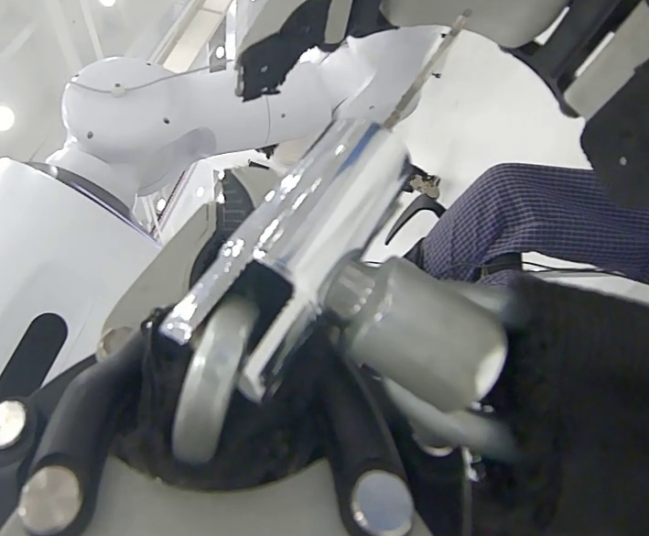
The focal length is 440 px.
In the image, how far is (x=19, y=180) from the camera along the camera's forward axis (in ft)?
0.933

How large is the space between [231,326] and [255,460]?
22 millimetres

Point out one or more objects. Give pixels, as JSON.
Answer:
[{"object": "lock", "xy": [304, 212]}]

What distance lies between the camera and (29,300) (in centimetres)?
23.9

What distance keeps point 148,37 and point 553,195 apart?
19.756 ft

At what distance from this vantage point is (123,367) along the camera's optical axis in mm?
76

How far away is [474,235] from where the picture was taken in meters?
1.126

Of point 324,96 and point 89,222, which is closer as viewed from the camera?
point 89,222

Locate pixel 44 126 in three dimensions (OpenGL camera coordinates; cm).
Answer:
(-311.6, 152.0, -424.5)

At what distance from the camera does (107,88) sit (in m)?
0.363

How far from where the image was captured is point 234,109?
16.61 inches

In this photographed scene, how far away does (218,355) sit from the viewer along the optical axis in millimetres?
76

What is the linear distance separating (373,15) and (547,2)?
2.14 inches

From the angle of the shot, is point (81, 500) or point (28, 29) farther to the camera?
point (28, 29)

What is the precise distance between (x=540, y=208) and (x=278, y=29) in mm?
1037

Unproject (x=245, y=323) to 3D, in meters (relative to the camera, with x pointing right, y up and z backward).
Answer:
(-0.015, -0.010, -0.079)

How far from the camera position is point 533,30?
0.151 metres

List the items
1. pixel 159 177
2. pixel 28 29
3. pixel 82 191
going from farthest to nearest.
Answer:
1. pixel 28 29
2. pixel 159 177
3. pixel 82 191
